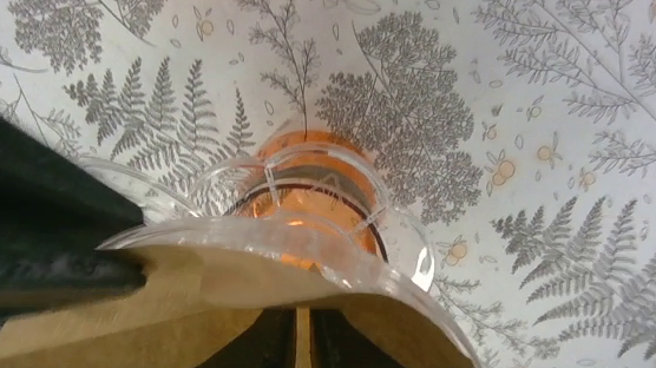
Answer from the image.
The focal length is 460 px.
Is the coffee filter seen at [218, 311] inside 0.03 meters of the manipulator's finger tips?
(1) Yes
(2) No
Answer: (2) No
